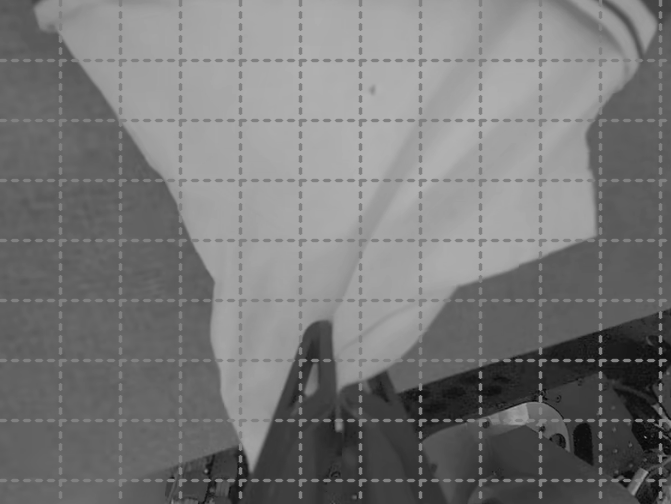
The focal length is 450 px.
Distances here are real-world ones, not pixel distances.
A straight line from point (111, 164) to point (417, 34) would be 4 inches long.
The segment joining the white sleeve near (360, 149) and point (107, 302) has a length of 4 inches.
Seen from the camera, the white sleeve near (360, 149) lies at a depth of 5 inches.
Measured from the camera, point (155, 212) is 5 inches away.
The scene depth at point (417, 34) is 5 inches.
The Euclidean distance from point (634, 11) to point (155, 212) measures 6 inches.
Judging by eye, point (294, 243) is 5 inches from the camera.
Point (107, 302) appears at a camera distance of 5 inches.
